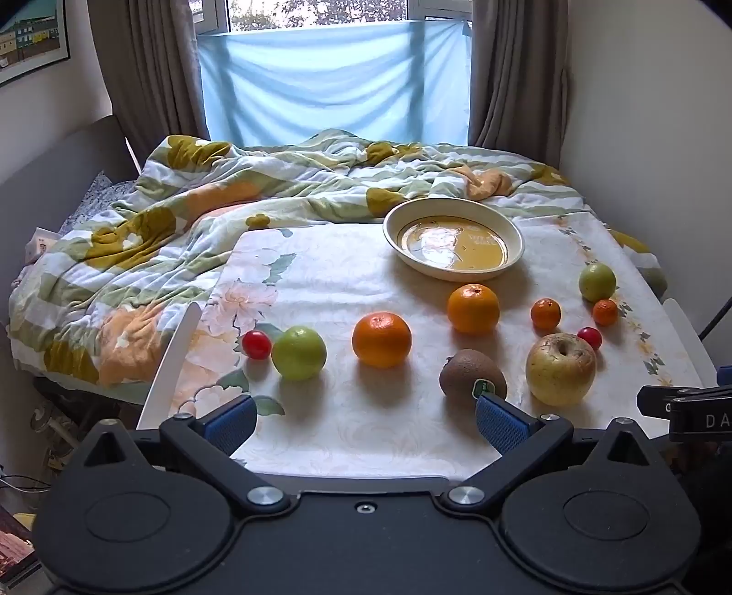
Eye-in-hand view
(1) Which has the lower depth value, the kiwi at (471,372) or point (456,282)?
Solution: The kiwi at (471,372), I think.
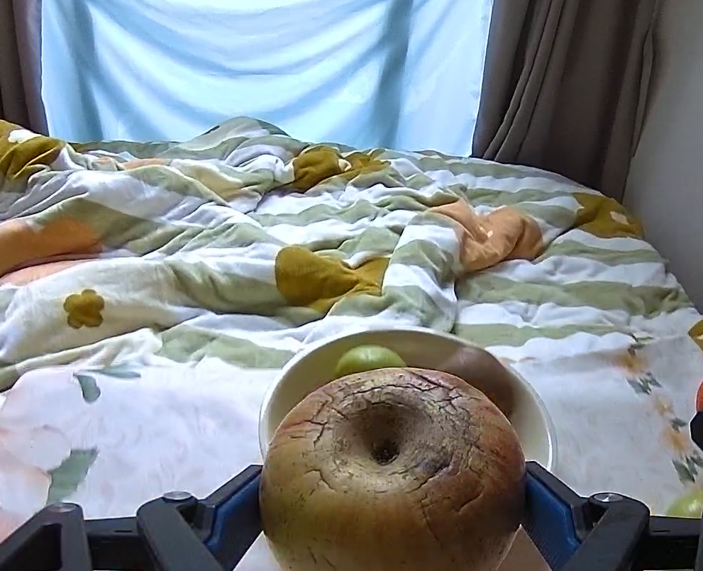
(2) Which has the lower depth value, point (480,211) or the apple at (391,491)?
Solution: The apple at (391,491), I think.
